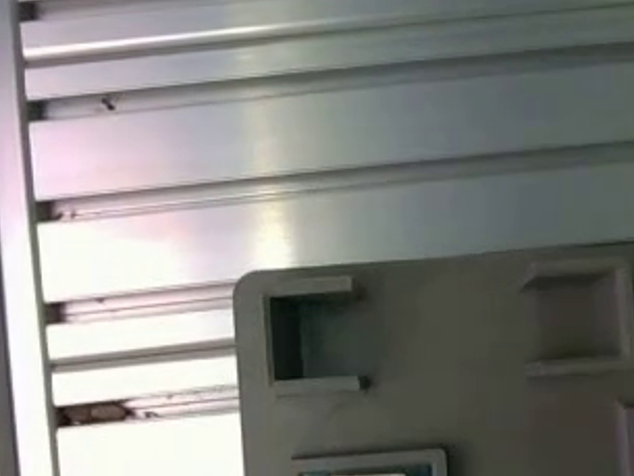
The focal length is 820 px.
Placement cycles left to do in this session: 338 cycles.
1. Depth to the tray @ x=531, y=474, please. Answer in mm. Reply in plain English.
It's 294 mm away.
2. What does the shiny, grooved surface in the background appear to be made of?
It appears to be made of metal, possibly aluminium.
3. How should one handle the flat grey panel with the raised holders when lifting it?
It should be gripped by its outer edges and kept level so that anything resting on it does not slide off.
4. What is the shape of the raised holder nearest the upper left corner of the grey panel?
A squared C-shape
5. So how far away from us is pixel x=285, y=11 in this picture (mm)? Reply in plain English.
Its depth is about 339 mm.
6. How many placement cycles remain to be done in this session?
There are 338 cycles left to do in this session.
7. Could you check if pixel x=42, y=427 is closer to the camera than 730 mm?
Yep
